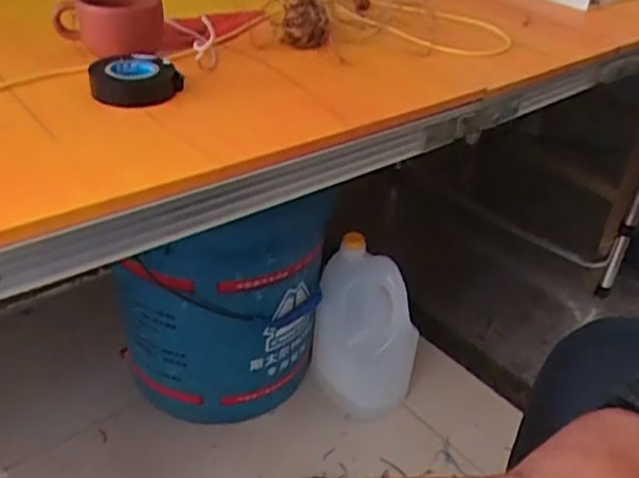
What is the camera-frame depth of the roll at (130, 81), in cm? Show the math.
Edges: (89, 84), (183, 77)
True size across the view ≈ 6.7 cm
Size in the image = √((183 − 89)² + (84 − 77)²) = 94 px
Focal length ≈ 640 px
Distance = focal length × true size ÷ size in the image = 640 × 6.7 ÷ 94 = 45.6 cm
